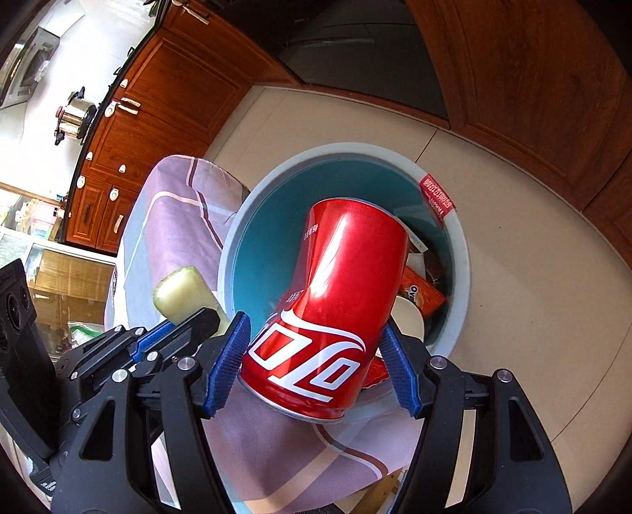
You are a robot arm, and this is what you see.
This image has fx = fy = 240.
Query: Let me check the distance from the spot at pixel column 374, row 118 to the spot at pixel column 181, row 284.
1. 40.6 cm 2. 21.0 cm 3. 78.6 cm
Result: 3. 78.6 cm
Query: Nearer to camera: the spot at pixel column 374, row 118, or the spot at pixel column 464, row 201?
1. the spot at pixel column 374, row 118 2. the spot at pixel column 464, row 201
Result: 2. the spot at pixel column 464, row 201
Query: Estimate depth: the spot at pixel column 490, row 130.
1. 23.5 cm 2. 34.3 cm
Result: 2. 34.3 cm
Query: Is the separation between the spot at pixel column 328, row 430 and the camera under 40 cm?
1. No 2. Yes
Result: 2. Yes
